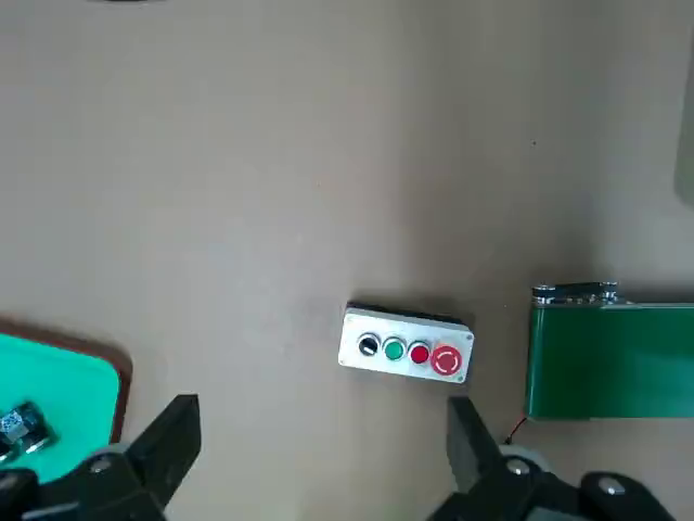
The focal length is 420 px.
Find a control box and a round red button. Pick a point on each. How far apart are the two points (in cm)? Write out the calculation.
Control box: pixel (418, 346), depth ≈ 53.9 cm
Round red button: pixel (447, 358), depth ≈ 52.8 cm
Gap across the image ≈ 3.7 cm
Depth gap = 53.9 - 52.8 = 1.1 cm
Distance = √(gap across the image² + depth gap²) = √(3.7² + 1.1²) = 3.9 cm
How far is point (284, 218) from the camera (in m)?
0.590
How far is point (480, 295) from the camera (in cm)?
60.4
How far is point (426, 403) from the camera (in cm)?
63.1
